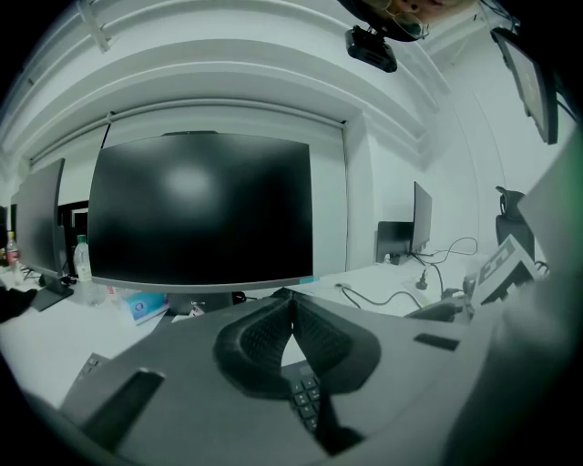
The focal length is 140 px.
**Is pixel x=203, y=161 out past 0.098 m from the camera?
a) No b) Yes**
b

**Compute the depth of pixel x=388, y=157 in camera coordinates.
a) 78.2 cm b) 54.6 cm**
a

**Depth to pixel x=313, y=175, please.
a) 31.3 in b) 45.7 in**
a

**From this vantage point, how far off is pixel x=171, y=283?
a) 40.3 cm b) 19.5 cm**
b

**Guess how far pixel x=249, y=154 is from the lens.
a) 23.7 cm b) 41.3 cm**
a

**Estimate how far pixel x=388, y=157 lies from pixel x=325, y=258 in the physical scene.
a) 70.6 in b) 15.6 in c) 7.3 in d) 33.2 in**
d

